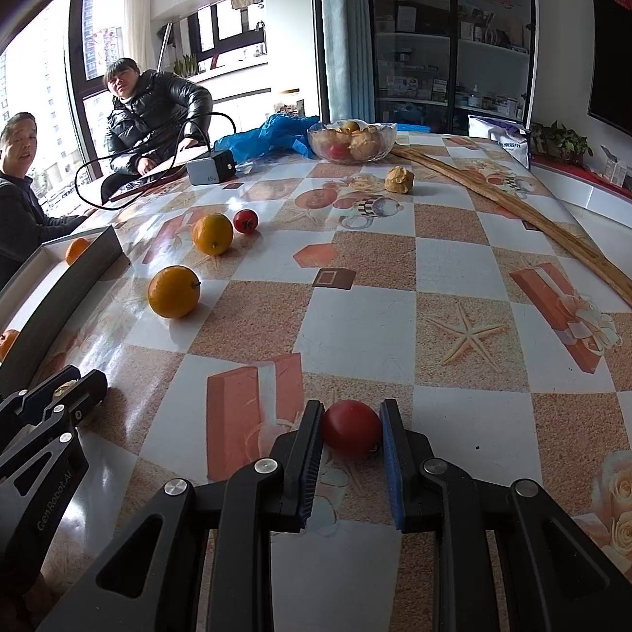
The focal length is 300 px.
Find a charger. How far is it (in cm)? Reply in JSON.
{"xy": [213, 167], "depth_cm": 32.9}
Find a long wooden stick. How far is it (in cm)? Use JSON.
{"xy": [594, 259], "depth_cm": 18.7}
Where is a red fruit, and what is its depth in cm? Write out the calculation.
Pixel: (351, 429)
Opposite edges: (329, 407), (372, 449)
Span in the image = sqrt((372 - 329)^2 + (449 - 407)^2) = 60 px
True span ≈ 2.3 cm
Distance = focal length * true span / span in the image = 300 * 2.3 / 60 = 11.5 cm
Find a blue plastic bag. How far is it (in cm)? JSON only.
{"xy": [281, 132], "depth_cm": 38.9}
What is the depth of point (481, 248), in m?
0.215
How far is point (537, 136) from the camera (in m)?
1.353
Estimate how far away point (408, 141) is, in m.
0.449
